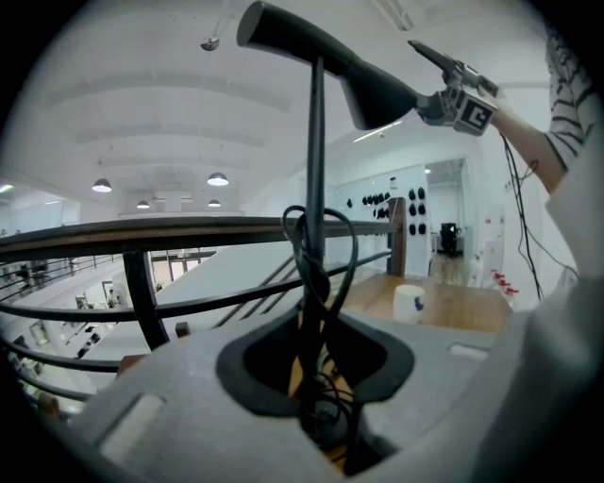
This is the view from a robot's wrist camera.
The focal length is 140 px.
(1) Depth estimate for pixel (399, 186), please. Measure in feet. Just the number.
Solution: 10.3
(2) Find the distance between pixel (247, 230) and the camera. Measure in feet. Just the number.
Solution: 1.2
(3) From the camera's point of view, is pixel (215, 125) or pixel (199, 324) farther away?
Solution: pixel (215, 125)
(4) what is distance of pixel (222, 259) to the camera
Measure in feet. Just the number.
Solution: 5.5
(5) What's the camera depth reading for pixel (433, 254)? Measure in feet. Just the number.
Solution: 16.6
